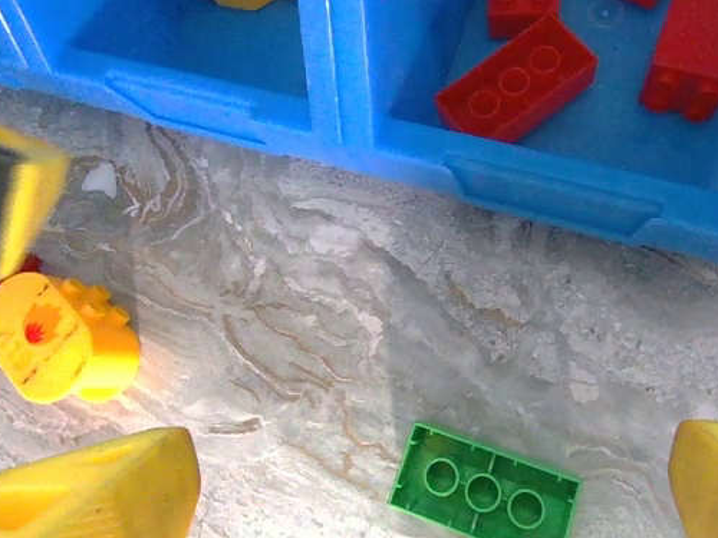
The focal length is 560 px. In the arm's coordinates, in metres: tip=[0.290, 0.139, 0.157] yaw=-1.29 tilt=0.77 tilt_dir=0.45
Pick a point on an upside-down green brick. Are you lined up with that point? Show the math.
Upside-down green brick: pixel (487, 494)
Spot straight below the gripper: (493, 435)
Gap right in the image ≈ -0.003 m
Gap up in the image ≈ -0.020 m
Image right, in the arm's axes = (cos(yaw), sin(yaw)) = (cos(-1.29), sin(-1.29)) = (0.277, -0.961)
Image up, in the arm's axes = (-sin(yaw), cos(yaw)) = (0.961, 0.277)
Move = gap right × image right + gap up × image up = -0.003 × (0.277, -0.961) + (-0.020) × (0.961, 0.277) = (-0.020, -0.003) m
New position = tip + move = (0.290, 0.139) + (-0.020, -0.003) = (0.270, 0.136) m
Length of the move = √((-0.020)² + (-0.003)²) = 0.02022 m
Lined up (within 0.02 m)? 0.02022 ≥ 0.02, so no
